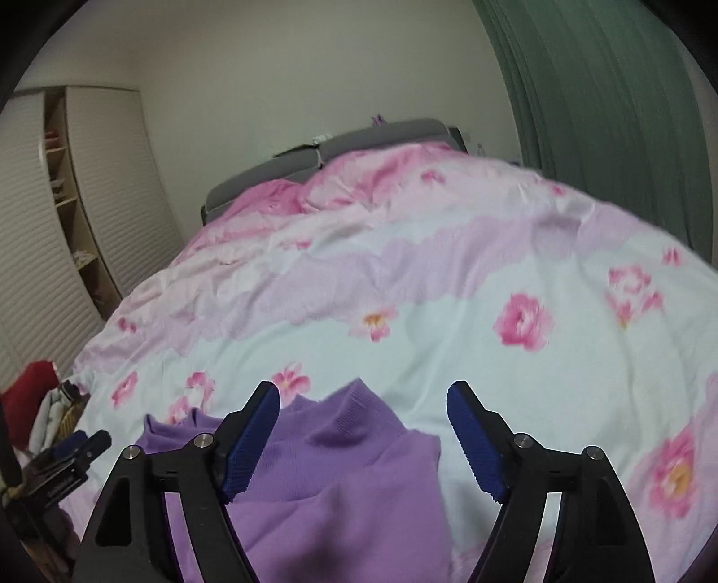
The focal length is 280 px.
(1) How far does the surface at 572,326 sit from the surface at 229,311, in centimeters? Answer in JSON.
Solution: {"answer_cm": 45}
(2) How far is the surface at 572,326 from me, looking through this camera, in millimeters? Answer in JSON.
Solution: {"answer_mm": 217}
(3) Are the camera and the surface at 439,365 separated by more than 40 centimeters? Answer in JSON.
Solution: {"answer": false}
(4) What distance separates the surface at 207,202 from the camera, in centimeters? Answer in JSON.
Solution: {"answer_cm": 169}
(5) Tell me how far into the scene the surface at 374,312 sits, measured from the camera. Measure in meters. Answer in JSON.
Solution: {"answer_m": 0.32}
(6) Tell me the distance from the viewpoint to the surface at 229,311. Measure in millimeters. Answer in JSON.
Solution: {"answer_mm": 392}
